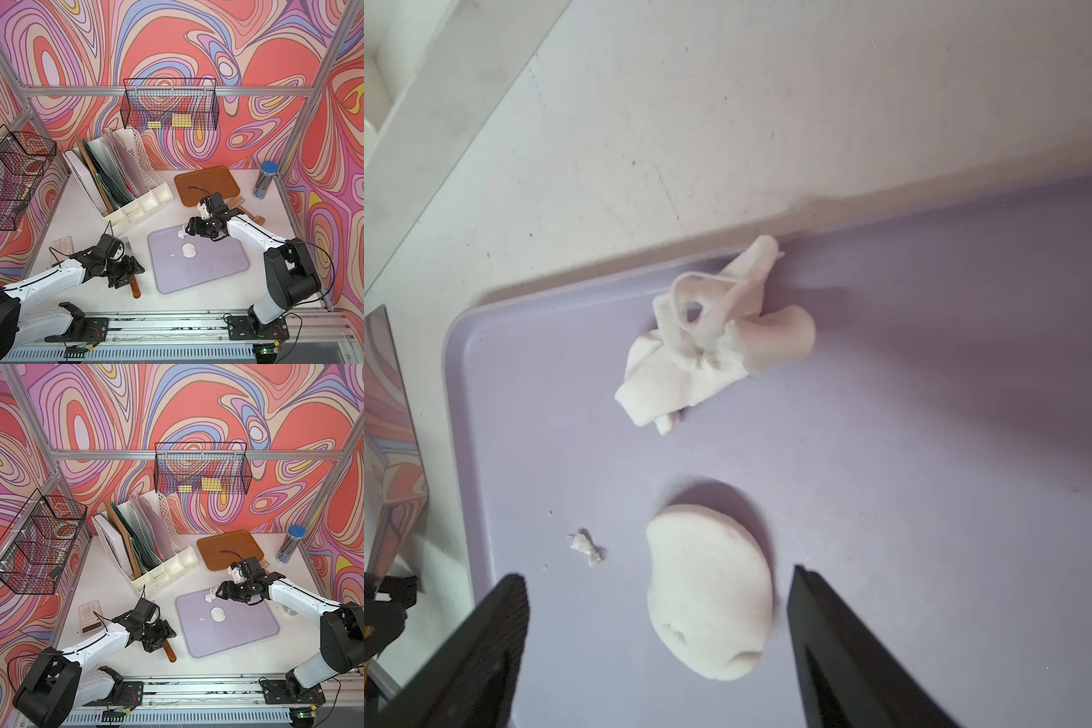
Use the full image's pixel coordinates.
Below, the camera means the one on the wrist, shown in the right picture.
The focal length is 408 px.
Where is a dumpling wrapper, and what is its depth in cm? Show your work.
Pixel: (711, 591)
Opposite edges: (709, 509), (709, 679)
Apparent size = 679 - 509 = 170 px
Real size: about 7.2 cm
Distance from the camera = focal length * real size / apparent size = 408 * 7.2 / 170 = 17.3 cm
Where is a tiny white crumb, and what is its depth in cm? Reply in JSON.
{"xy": [585, 549], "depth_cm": 21.5}
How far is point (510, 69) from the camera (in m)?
0.210
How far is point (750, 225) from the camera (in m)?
0.160
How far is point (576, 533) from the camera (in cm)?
22.0
